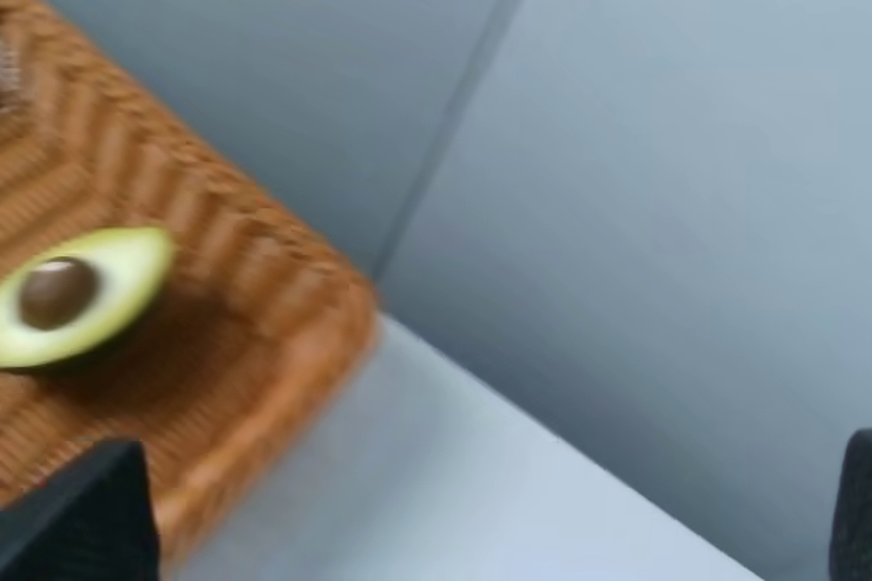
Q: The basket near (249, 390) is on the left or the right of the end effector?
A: Left.
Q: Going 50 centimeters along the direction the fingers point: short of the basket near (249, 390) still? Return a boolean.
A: False
